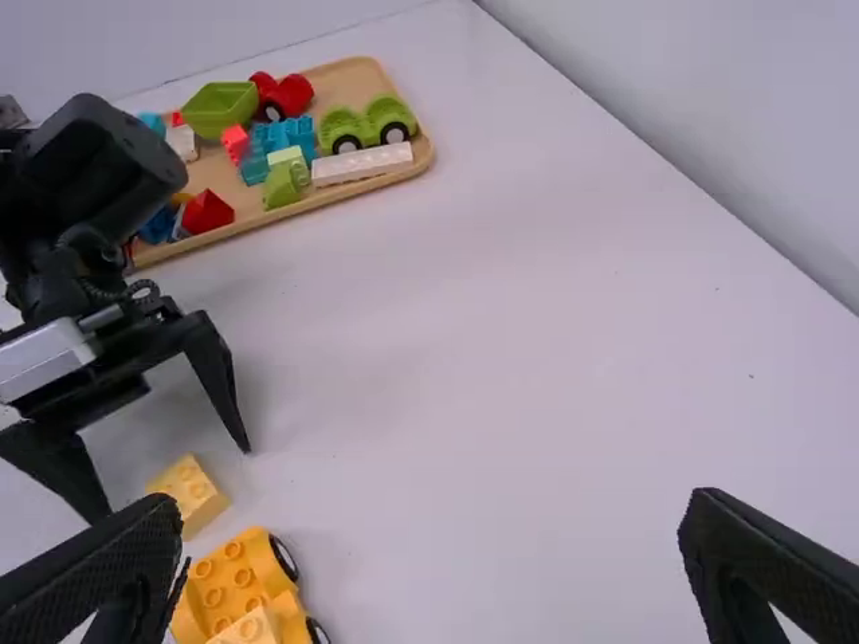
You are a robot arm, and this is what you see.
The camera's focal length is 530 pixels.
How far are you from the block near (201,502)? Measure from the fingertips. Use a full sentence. The separation between the fingertips and the block near (201,502) measures 248 mm.
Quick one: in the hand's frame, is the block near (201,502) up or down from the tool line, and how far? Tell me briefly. It's 145 mm down in the gripper's frame.
